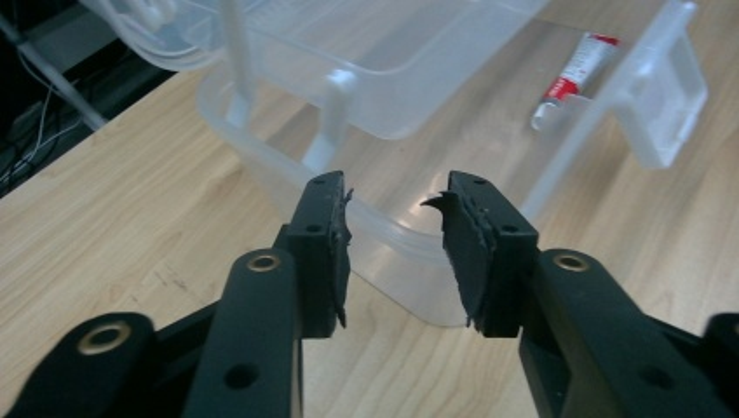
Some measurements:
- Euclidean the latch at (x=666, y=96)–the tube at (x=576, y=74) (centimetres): 9.4
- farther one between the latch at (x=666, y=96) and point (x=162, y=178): point (x=162, y=178)
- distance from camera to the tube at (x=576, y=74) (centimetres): 28.1
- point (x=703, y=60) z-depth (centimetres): 29.9
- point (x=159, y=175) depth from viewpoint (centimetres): 32.2
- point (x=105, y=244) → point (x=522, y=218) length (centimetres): 31.2
